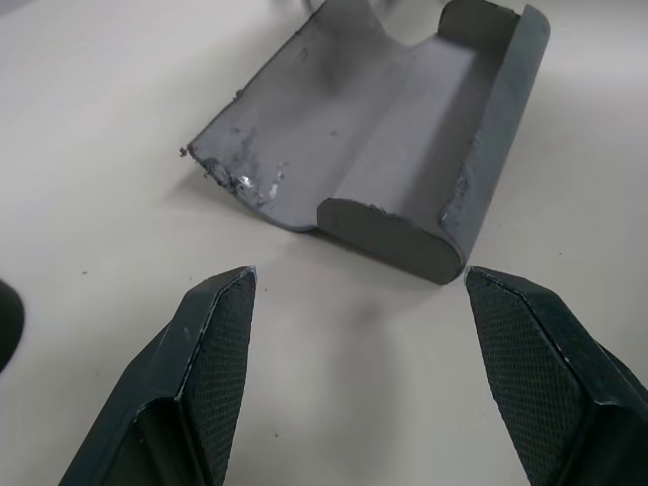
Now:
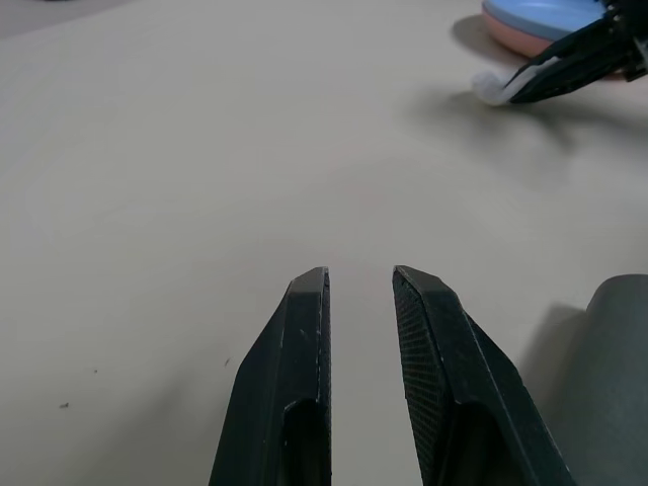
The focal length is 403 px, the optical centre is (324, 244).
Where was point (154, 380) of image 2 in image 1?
[348, 149]
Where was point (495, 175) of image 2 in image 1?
out of view
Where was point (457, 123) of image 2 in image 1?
out of view
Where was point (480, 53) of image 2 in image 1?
out of view
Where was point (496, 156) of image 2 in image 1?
out of view
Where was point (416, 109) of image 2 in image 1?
out of view
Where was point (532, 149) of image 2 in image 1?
out of view
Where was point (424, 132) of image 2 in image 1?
out of view
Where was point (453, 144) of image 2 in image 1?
out of view
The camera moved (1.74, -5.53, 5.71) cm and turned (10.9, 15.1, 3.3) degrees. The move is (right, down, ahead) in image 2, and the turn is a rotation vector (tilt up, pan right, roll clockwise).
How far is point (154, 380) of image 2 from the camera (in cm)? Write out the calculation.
Match in image 1: (348, 149)
Lens distortion: small
With the camera's turn undone = (348, 149) rotated by (-10.9, -15.1, -3.3) degrees = (238, 228)
Disparity in y = 228 − 380 = -152 px
Pixels from centre = 228 − 244 = -16 px
Depth = (focal length × move down − pixels from centre × move ahead) / disparity = (403 × (-5.53) − (-16) × 5.71) / (-152) = (-2228.59 − (-91.36)) / (-152) = -2137.23 / (-152) = 14.1 cm
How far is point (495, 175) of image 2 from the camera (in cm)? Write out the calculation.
Match in image 1: out of view, so can't triangulate
Depth ≈ 24.2 cm
